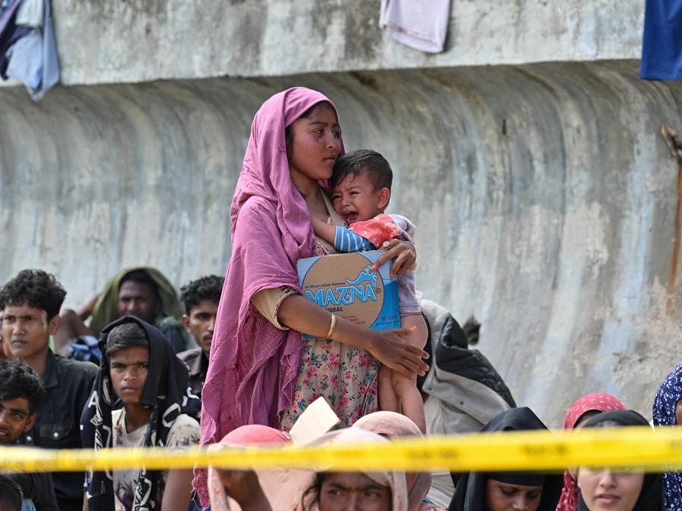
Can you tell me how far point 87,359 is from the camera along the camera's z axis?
18046 millimetres

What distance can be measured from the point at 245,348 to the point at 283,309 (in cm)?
38

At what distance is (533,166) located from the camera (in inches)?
837

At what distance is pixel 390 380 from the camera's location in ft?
33.1

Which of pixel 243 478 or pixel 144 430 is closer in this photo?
pixel 243 478

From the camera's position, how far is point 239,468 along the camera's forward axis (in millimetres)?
8094

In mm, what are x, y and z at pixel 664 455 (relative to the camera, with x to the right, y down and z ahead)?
(550, 340, 5239)

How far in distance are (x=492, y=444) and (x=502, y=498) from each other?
406cm

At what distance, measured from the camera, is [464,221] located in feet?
72.7

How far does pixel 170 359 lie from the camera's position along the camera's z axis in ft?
41.2

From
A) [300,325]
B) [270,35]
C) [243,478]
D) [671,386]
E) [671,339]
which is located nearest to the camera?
[243,478]

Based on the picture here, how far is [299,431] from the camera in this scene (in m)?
9.00

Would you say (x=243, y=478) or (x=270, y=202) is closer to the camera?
(x=243, y=478)

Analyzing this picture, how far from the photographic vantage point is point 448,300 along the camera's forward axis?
22.0 metres

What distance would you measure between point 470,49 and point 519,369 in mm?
2146

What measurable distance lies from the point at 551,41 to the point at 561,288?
1.98 meters

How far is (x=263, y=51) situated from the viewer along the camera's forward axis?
74.7ft

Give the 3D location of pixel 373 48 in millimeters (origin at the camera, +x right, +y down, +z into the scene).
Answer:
(228, -1438, 21359)

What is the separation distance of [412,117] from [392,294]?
12.8 metres

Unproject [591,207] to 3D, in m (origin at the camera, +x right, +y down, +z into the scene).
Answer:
(1.66, -0.32, 20.50)

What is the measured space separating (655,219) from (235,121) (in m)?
6.55

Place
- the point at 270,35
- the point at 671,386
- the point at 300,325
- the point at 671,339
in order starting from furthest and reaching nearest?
the point at 270,35, the point at 671,339, the point at 671,386, the point at 300,325

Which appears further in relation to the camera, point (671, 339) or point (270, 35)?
point (270, 35)
